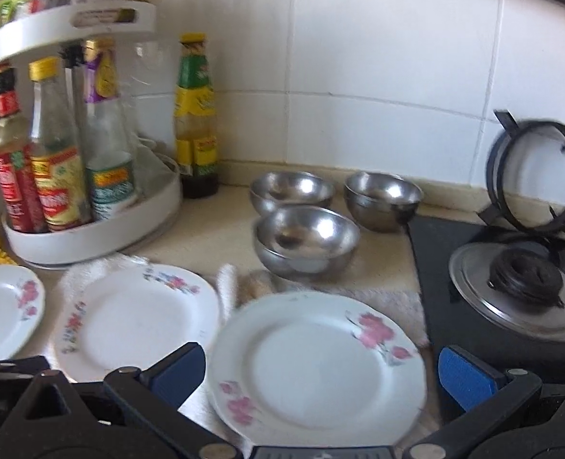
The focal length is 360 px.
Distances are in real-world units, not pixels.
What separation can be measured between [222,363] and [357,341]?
0.12 m

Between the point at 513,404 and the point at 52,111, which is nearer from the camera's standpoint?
the point at 513,404

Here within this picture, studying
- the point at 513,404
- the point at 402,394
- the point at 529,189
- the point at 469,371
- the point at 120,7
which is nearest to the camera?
the point at 513,404

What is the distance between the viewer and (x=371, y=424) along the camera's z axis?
228mm

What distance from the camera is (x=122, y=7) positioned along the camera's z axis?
34.0 centimetres

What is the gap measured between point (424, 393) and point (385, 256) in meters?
0.23

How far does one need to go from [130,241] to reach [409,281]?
35.7 cm

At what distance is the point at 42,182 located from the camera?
14.13 inches

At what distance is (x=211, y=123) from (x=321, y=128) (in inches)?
7.17

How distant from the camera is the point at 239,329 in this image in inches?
12.00

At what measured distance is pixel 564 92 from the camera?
451 mm

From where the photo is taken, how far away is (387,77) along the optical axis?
1.712ft

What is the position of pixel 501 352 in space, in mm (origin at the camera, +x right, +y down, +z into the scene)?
(214, 118, 288)

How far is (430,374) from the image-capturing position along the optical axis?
0.904ft

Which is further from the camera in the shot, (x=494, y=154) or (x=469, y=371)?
(x=494, y=154)

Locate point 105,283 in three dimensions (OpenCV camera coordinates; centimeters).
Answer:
(-20.2, 5.7, 36.8)

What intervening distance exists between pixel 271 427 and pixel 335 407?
0.05 m

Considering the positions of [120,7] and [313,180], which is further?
[313,180]

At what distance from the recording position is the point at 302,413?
0.791 feet

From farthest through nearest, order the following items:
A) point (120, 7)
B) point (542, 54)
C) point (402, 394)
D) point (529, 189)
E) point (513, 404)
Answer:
point (529, 189) > point (542, 54) > point (120, 7) > point (402, 394) > point (513, 404)

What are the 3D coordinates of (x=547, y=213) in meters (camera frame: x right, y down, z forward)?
(0.494, -0.042, 0.538)

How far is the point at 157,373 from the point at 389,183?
0.49 meters

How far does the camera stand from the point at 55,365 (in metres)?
0.27
